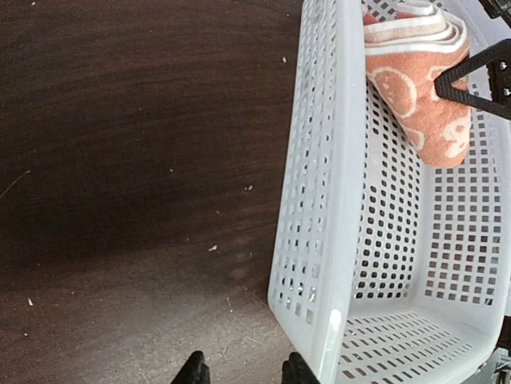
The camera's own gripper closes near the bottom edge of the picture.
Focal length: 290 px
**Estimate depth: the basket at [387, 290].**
250 mm

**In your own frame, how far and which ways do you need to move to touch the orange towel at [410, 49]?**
right 124 mm; up 131 mm; forward 144 mm

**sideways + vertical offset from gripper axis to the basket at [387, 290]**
right 137 mm; down 82 mm

